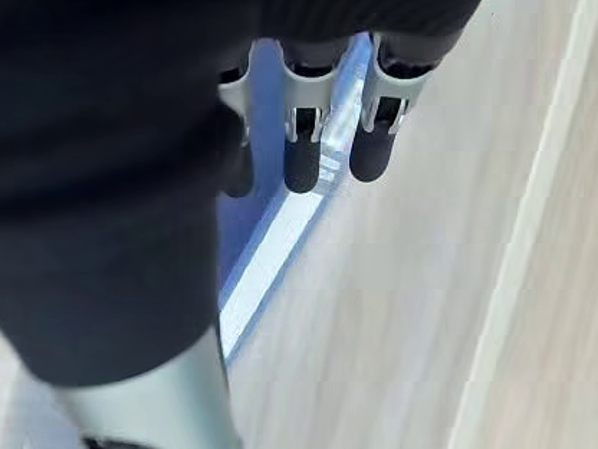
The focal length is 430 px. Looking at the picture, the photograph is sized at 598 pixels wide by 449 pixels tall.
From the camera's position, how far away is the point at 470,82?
0.167 m

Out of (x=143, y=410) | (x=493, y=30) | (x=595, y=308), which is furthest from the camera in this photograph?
(x=595, y=308)

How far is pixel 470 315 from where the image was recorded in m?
0.148

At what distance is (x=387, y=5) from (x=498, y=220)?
102 millimetres

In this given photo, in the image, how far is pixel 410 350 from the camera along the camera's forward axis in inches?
6.22

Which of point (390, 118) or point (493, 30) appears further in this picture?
point (493, 30)

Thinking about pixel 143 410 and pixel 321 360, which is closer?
pixel 143 410

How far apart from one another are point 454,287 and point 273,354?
8.8 centimetres

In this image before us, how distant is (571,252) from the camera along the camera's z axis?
0.498 meters

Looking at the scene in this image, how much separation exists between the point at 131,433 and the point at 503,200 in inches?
5.27

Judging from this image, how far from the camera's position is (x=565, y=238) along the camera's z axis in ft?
1.658

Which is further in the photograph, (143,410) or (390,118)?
(390,118)

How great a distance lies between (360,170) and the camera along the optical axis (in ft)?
0.550

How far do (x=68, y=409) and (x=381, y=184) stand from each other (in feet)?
0.485

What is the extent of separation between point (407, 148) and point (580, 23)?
2.36 inches

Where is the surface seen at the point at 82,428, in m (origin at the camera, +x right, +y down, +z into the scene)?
(-0.030, 0.028, 0.055)

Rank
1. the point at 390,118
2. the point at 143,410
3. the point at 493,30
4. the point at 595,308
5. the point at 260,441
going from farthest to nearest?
1. the point at 595,308
2. the point at 260,441
3. the point at 493,30
4. the point at 390,118
5. the point at 143,410

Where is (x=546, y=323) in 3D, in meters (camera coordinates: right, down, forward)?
(0.263, 0.107, 0.493)

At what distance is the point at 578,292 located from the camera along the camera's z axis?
484mm

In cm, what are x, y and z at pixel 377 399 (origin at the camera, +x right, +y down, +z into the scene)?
(2.9, 6.5, 16.2)

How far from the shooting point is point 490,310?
146 mm

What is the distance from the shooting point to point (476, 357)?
0.145 meters

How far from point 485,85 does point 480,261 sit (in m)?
0.060
